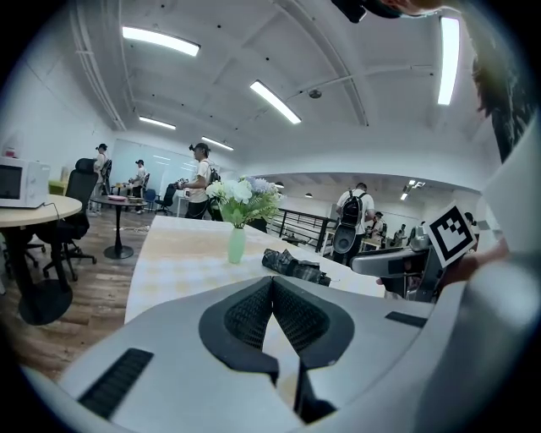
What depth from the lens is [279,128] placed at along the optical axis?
440.8cm

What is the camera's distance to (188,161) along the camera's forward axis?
16.924ft

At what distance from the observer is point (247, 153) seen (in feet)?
22.456

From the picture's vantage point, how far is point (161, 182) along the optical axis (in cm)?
449.7

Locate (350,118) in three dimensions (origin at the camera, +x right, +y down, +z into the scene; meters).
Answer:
(2.247, -2.741, 2.716)

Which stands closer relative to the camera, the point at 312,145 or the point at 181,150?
the point at 312,145

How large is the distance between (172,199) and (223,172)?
2974 millimetres

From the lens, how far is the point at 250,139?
223.79 inches

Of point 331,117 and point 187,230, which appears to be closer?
point 187,230

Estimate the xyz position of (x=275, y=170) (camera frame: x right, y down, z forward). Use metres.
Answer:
(0.213, -1.964, 5.260)

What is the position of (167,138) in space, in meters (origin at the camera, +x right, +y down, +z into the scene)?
(-4.459, -3.415, 4.171)

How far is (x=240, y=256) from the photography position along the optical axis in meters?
0.461

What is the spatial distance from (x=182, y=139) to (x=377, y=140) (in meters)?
7.331

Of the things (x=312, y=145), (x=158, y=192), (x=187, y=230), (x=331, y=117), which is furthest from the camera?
(x=158, y=192)

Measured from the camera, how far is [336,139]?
3339 millimetres

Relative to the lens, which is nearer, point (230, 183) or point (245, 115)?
point (230, 183)

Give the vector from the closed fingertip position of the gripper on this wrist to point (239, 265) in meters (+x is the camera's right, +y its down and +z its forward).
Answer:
(-0.124, 0.133, 0.354)

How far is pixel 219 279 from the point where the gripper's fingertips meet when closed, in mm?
313

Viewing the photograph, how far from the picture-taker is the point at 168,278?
269mm

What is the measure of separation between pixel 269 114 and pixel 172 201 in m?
5.260

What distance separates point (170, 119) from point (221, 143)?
8.548 feet

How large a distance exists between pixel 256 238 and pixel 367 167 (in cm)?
357.0

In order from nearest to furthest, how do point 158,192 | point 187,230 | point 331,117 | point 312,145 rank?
point 187,230
point 331,117
point 312,145
point 158,192

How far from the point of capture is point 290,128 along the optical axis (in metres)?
4.289

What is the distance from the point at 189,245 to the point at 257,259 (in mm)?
310

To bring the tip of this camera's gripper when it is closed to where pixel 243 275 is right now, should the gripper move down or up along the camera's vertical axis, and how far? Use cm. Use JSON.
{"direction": "down", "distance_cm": 14.4}

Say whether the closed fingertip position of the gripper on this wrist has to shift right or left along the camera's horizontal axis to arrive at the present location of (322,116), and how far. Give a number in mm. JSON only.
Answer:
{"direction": "right", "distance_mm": 1549}
